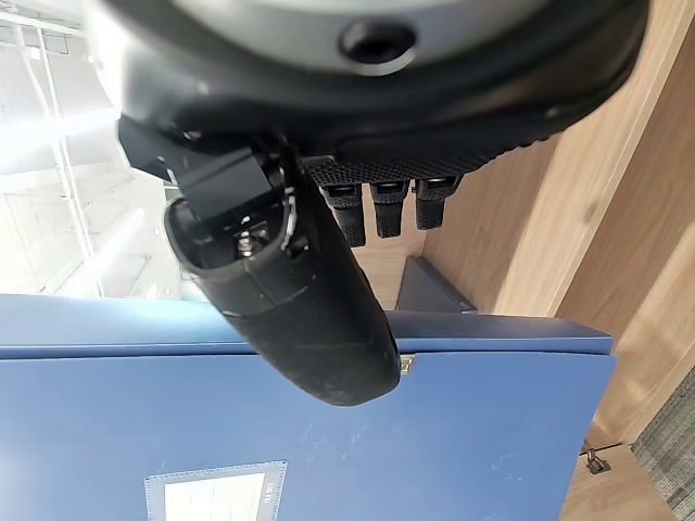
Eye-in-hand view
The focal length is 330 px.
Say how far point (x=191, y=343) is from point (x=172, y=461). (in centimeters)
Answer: about 6.8 centimeters
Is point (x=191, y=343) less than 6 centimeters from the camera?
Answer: no
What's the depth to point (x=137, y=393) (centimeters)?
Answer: about 12.6 centimeters
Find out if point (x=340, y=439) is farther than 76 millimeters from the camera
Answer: yes
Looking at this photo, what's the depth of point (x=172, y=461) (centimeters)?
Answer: about 14.9 centimeters
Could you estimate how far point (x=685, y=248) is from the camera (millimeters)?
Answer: about 555 millimeters
